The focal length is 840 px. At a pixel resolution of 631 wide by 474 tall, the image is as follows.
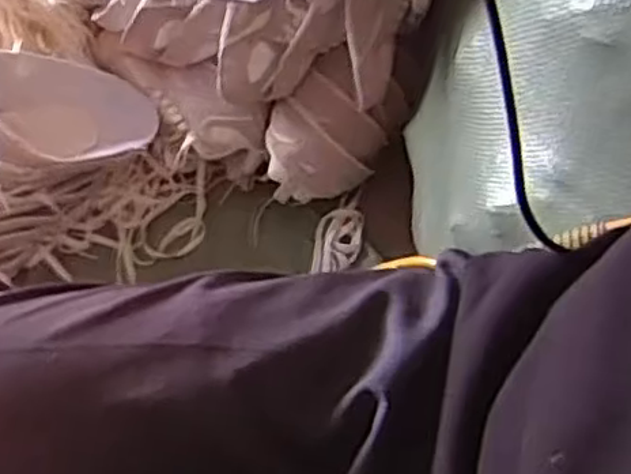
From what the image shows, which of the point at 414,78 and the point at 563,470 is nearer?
the point at 563,470

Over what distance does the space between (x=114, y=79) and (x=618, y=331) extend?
780 millimetres

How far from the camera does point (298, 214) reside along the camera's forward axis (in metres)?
1.06

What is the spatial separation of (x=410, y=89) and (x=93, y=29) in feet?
1.32

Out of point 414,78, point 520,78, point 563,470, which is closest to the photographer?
point 563,470

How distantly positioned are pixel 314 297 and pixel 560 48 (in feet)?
0.93

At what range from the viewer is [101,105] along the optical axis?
98.3 cm

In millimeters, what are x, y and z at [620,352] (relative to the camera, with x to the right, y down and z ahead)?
(114, 43, 330)

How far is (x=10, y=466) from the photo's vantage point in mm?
403

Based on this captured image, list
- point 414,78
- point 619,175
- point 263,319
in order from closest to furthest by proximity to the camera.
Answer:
point 263,319, point 619,175, point 414,78

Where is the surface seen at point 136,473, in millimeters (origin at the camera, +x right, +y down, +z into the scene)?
(-90, 119, 424)

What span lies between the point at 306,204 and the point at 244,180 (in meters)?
0.09

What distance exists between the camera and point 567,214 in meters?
0.64

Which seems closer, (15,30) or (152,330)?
(152,330)

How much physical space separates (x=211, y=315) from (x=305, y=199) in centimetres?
58.5

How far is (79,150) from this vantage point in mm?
962

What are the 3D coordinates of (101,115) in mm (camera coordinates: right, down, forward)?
(-254, -145, 981)

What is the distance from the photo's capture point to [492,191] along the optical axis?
70.0cm

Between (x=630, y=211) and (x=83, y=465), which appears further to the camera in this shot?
(x=630, y=211)

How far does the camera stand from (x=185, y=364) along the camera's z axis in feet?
1.42

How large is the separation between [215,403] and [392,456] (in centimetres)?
9.9

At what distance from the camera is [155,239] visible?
102.6cm

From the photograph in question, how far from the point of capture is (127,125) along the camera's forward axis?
3.240ft
